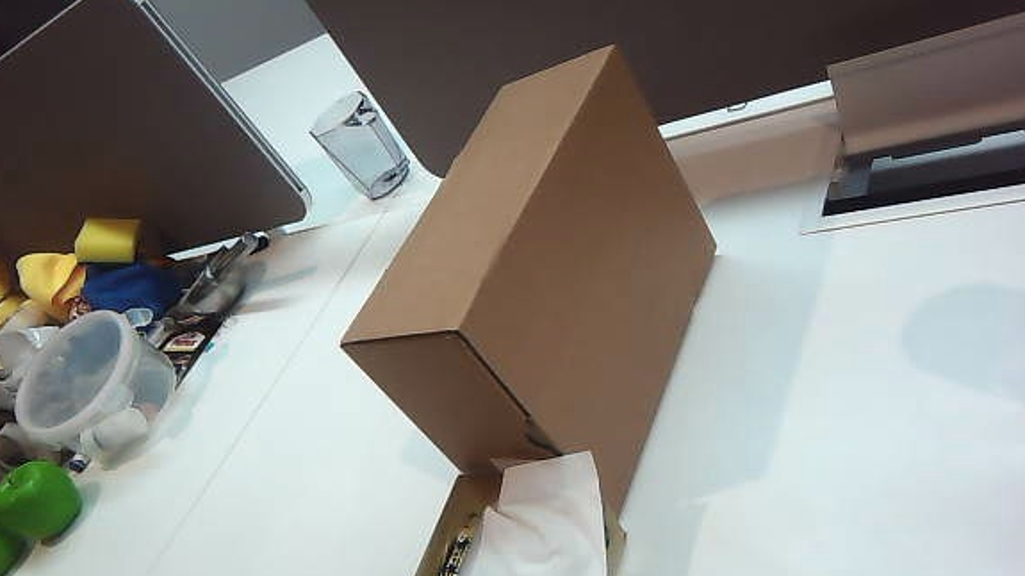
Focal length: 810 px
Which way should a virtual pan shift the view, left or right, so that the sponge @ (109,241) drifts toward the centre?
=> left
When adding a border on one side to centre the sponge, which side is left without a border, right or left?
=> right
